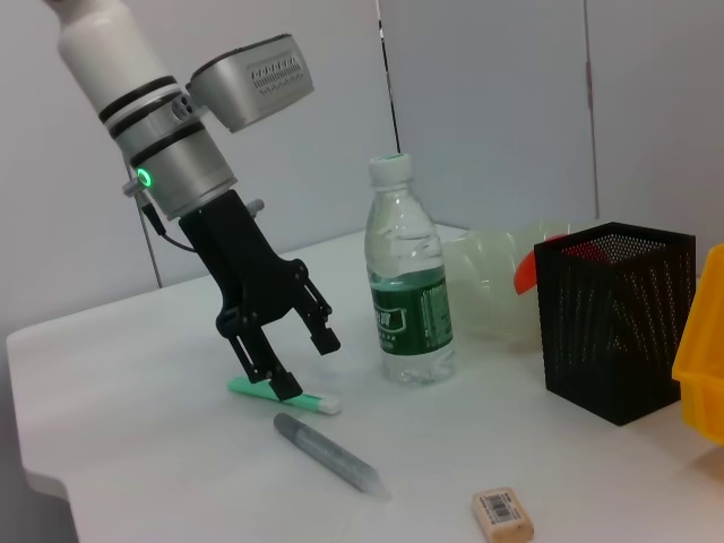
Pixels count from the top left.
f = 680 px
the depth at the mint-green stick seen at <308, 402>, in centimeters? Somewhere near 53.1 centimeters.
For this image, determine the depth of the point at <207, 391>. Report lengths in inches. Its depth is about 23.7 inches.
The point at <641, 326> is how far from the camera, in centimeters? It's roughly 43.6 centimeters from the lens.
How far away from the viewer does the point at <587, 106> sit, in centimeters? Maybe 72.4 centimeters.
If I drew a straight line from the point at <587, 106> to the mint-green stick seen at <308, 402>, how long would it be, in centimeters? Straight line: 43.5 centimeters.
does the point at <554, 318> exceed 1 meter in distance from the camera No
